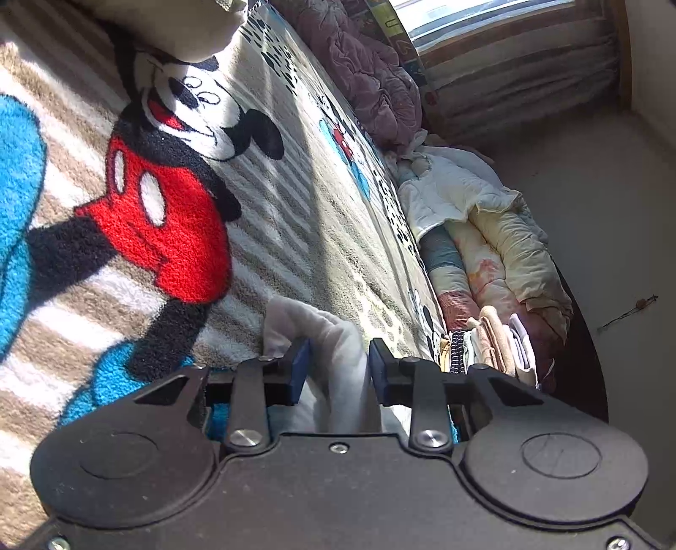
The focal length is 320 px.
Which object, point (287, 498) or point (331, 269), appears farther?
point (331, 269)

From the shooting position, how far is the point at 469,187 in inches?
39.20

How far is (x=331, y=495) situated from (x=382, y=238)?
1.629 feet

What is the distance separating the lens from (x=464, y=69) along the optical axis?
1.34 metres

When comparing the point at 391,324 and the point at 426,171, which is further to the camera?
the point at 426,171

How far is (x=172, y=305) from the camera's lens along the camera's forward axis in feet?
0.38

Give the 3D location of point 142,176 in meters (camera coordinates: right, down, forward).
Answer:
(-0.093, -0.045, 0.122)

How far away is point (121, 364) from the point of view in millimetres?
84

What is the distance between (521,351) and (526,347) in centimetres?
1.3

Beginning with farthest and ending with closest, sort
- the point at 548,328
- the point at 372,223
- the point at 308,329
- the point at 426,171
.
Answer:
the point at 426,171 → the point at 548,328 → the point at 372,223 → the point at 308,329

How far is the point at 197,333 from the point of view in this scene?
4.77 inches

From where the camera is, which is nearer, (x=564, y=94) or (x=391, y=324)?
(x=391, y=324)

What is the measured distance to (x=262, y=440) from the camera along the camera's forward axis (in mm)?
62

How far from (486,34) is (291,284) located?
1.80 meters

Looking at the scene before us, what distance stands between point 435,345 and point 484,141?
5.217 ft

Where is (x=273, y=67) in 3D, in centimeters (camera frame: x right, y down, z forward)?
(-10.3, -31.7, 40.7)

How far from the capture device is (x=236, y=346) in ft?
0.46

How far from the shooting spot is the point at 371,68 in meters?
1.16

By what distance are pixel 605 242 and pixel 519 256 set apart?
92.9 centimetres

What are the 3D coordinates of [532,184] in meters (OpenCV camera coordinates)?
(1.126, -0.511, 1.533)

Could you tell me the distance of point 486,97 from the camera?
1452 millimetres

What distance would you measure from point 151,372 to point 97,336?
0.02 meters

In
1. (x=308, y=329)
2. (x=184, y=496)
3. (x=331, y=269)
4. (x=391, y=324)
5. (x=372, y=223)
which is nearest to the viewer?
(x=184, y=496)
